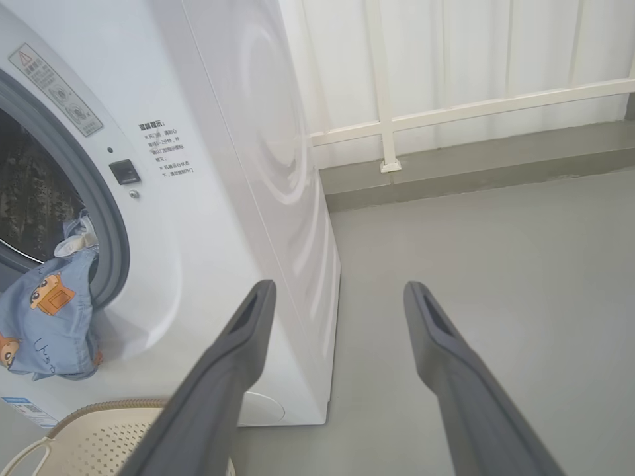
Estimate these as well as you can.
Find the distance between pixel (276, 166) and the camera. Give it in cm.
45.7cm
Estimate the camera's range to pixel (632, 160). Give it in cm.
95.4cm
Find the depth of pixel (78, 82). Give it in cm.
28.1cm
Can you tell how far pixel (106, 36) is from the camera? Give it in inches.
9.7in
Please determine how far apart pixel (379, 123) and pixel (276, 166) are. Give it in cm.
81.6cm
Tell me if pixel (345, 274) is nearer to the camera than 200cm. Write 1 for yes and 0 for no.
1
